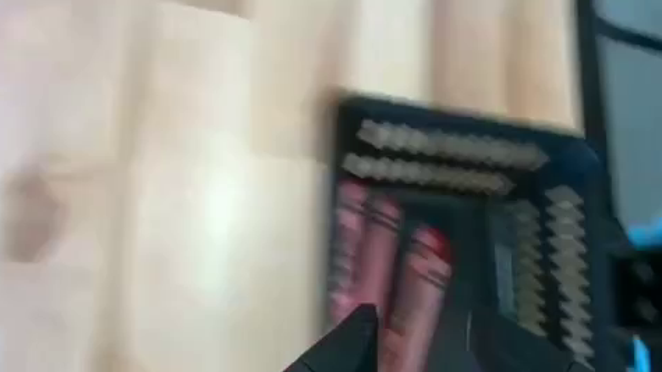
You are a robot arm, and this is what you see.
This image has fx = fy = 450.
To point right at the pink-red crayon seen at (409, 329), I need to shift zero centimetres left and four centimetres down.
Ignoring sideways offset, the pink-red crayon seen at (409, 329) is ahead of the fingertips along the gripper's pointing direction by seven centimetres.
